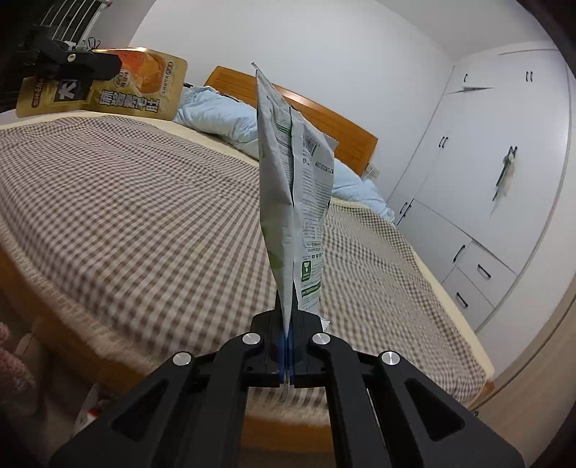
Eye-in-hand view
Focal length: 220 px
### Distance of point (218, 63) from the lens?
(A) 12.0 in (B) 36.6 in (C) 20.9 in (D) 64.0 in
(D)

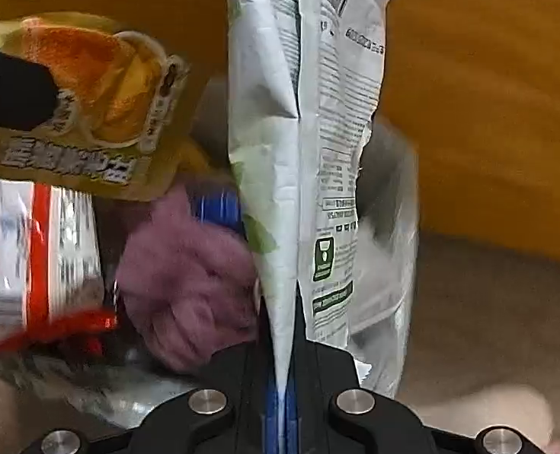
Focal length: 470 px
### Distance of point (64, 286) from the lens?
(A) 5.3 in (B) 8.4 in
(B)

